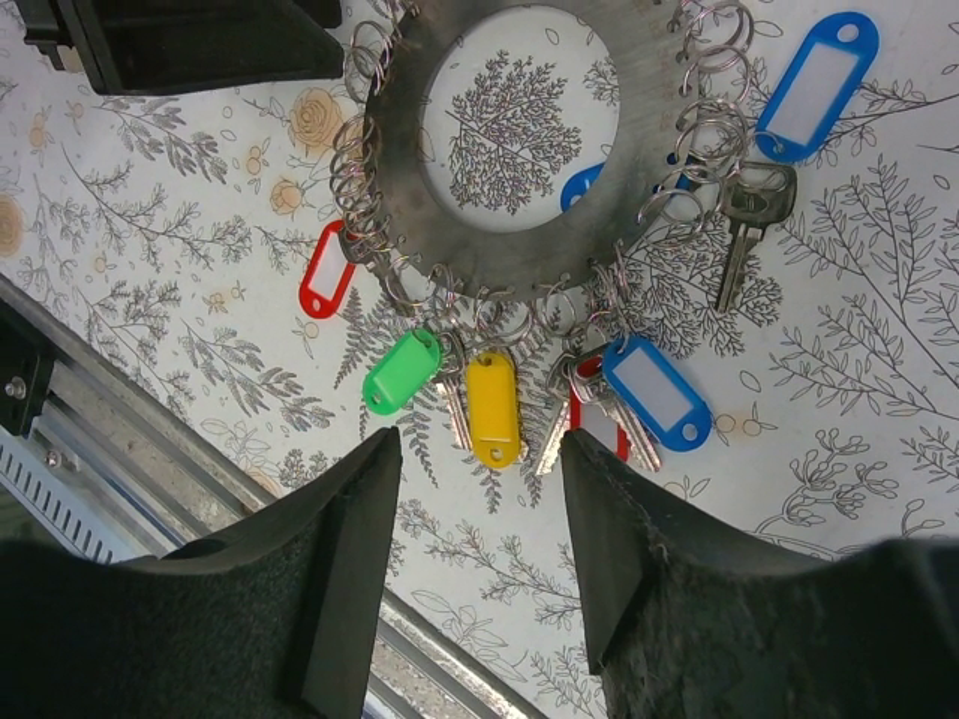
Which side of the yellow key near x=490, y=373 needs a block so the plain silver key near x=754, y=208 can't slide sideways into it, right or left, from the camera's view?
Right
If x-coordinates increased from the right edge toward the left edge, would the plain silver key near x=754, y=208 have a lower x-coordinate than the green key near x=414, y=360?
Yes
